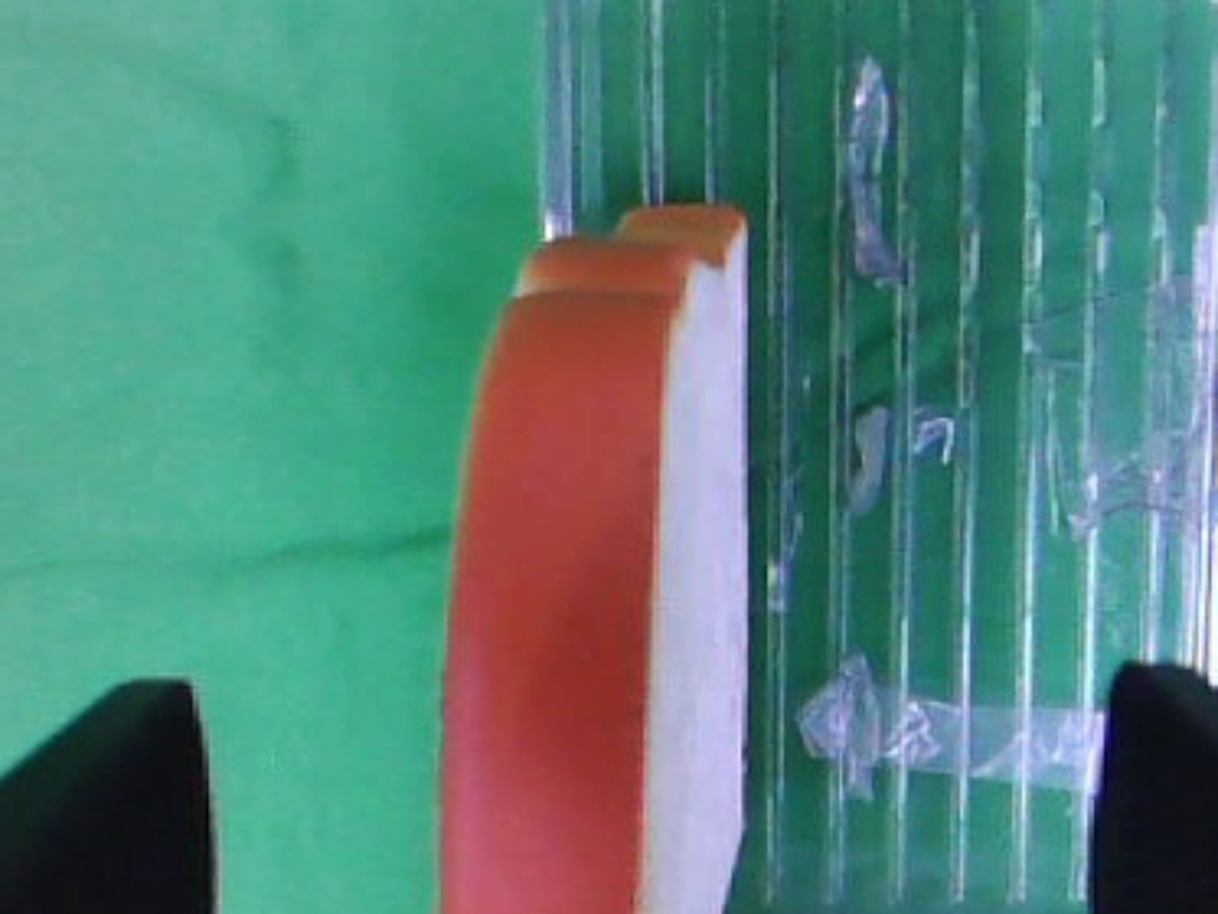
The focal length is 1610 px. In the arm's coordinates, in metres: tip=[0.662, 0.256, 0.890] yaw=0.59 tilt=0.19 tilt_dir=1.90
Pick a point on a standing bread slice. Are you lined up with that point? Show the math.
Standing bread slice: pixel (553, 729)
Spot straight below the gripper: (627, 665)
Gap right in the picture: about -0.006 m
Gap up in the picture: about -0.006 m
Picture right, in the arm's axes = (cos(yaw), sin(yaw)) = (cos(0.59), sin(0.59)) = (0.831, 0.556)
Picture up, in the arm's axes = (-sin(yaw), cos(yaw)) = (-0.556, 0.831)
Move = gap right * picture right + gap up * picture up = -0.006 * (0.831, 0.556) + (-0.006) * (-0.556, 0.831) = (-0.002, -0.008) m
Target = tip + move = (0.662, 0.256) + (-0.002, -0.008) = (0.660, 0.248) m
Distance to move = sqrt((-0.002)^2 + (-0.008)^2) = 0.008 m
Lined up (within 0.02 m)? 0.008 < 0.02, so yes
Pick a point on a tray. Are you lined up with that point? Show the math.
Tray: pixel (1079, 138)
Spot straight below the gripper: (627, 665)
Gap right in the picture: about 0.085 m
Gap up in the picture: about 0.043 m
Picture right, in the arm's axes = (cos(yaw), sin(yaw)) = (cos(0.59), sin(0.59)) = (0.831, 0.556)
Picture up, in the arm's axes = (-sin(yaw), cos(yaw)) = (-0.556, 0.831)
Move = gap right * picture right + gap up * picture up = 0.085 * (0.831, 0.556) + 0.043 * (-0.556, 0.831) = (0.047, 0.083) m
Target = tip + move = (0.662, 0.256) + (0.047, 0.083) = (0.709, 0.339) m
Distance to move = sqrt(0.047^2 + 0.083^2) = 0.095 m
Lined up (within 0.02 m)? 0.095 >= 0.02, so no
